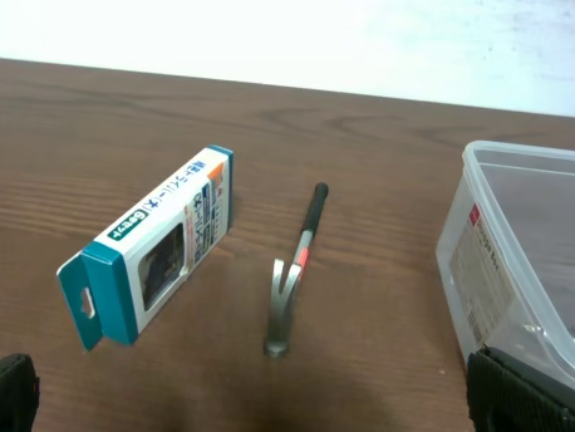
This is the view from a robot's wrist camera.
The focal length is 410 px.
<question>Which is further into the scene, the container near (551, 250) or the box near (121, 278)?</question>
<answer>The container lies farther out.</answer>
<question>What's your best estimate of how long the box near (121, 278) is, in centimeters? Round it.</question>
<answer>I'd put the box near (121, 278) at 14 cm.</answer>
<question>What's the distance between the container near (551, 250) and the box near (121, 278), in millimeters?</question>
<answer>Roughly 335 mm in a straight line.</answer>
